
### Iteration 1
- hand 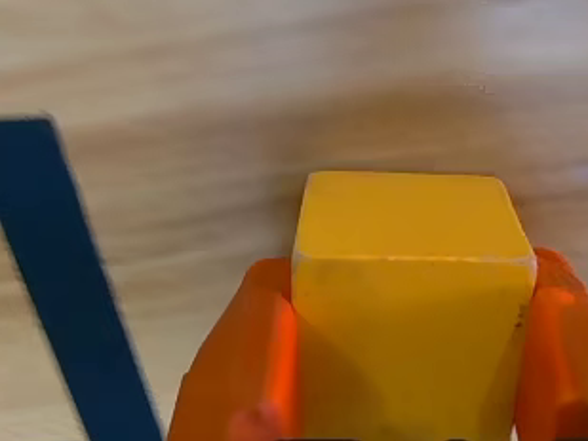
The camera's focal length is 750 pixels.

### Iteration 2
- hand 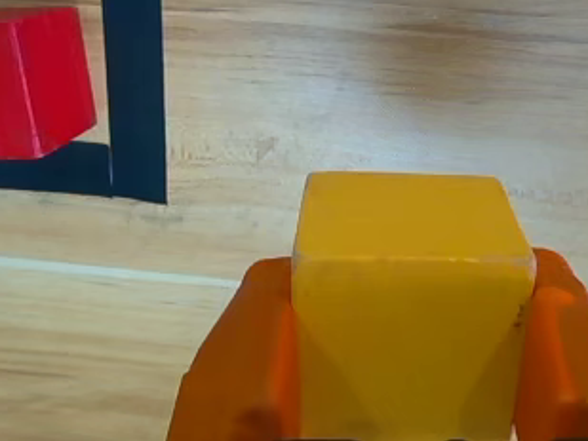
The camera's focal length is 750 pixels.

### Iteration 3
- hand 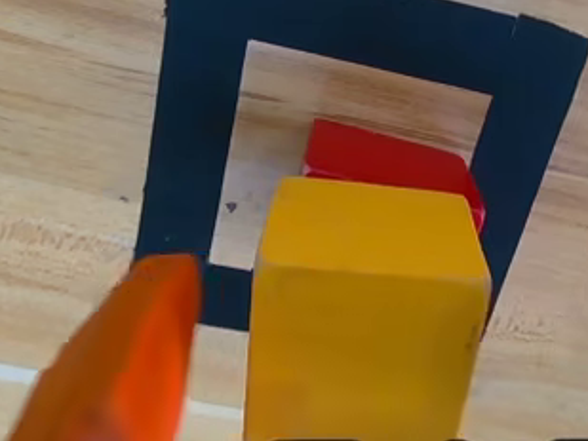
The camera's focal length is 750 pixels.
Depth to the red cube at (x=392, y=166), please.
roughly 0.176 metres
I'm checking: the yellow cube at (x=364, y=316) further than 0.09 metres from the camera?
yes
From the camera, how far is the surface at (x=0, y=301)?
roughly 0.218 metres
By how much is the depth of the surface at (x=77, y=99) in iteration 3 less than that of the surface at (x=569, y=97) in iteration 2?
0.040 metres
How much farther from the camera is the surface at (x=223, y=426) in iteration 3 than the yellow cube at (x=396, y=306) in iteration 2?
0.108 metres
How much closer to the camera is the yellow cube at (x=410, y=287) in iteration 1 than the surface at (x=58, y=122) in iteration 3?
0.075 metres
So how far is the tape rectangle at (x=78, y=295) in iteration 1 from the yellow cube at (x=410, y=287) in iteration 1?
roughly 0.085 metres
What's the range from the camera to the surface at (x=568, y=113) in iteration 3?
roughly 0.185 metres
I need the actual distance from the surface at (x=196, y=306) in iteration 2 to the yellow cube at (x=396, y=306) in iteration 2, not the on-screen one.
roughly 0.173 metres
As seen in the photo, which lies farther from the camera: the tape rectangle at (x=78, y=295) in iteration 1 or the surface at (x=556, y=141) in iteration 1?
the tape rectangle at (x=78, y=295) in iteration 1
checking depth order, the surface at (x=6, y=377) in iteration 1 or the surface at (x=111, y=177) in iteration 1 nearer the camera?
the surface at (x=111, y=177) in iteration 1
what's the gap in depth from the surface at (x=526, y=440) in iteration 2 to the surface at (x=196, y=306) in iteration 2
roughly 0.165 metres
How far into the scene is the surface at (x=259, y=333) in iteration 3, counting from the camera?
roughly 0.123 metres
